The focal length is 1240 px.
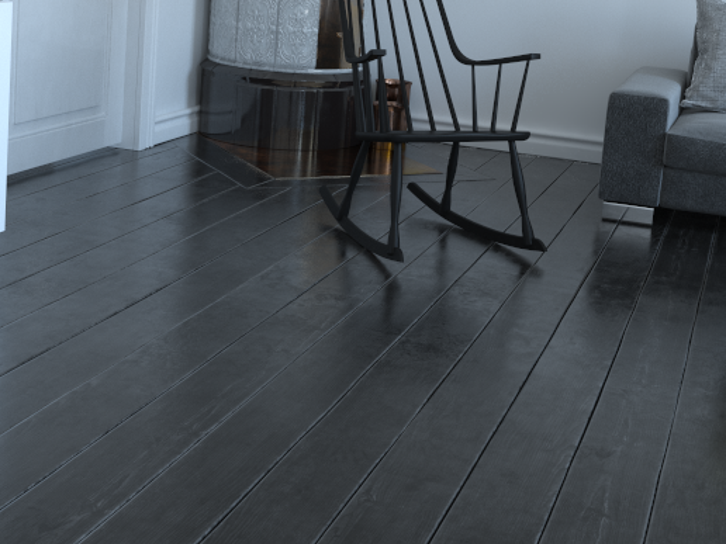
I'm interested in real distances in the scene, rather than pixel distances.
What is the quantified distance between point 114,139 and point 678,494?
3.30 m

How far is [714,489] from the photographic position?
2.41m

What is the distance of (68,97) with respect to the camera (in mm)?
4719

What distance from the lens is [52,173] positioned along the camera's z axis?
15.2 feet

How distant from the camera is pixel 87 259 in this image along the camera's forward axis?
3617mm

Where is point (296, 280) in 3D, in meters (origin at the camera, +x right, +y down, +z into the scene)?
(-0.19, 0.02, 3.55)

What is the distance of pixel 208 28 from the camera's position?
5.61m

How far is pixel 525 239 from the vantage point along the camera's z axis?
3938 millimetres

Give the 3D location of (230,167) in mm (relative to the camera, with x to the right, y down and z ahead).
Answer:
(-523, -414, 4943)

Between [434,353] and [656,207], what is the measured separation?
79.7 inches

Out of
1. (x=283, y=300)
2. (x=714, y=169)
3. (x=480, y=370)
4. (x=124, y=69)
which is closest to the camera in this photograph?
(x=480, y=370)

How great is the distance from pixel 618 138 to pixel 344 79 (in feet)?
4.76

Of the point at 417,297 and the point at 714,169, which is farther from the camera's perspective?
the point at 714,169

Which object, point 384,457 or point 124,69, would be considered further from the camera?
point 124,69

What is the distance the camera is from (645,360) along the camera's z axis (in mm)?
3090

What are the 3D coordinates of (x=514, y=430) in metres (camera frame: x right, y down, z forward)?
(0.32, 0.33, 2.63)

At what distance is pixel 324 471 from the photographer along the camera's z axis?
2.40 meters

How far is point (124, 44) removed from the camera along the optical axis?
5.03 meters

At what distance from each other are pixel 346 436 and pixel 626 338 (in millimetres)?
1009

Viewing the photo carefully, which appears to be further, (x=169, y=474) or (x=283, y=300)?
(x=283, y=300)

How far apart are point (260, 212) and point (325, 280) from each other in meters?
0.78

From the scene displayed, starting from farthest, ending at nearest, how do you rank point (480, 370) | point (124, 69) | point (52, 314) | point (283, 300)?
1. point (124, 69)
2. point (283, 300)
3. point (52, 314)
4. point (480, 370)

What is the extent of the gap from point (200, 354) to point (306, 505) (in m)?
0.76
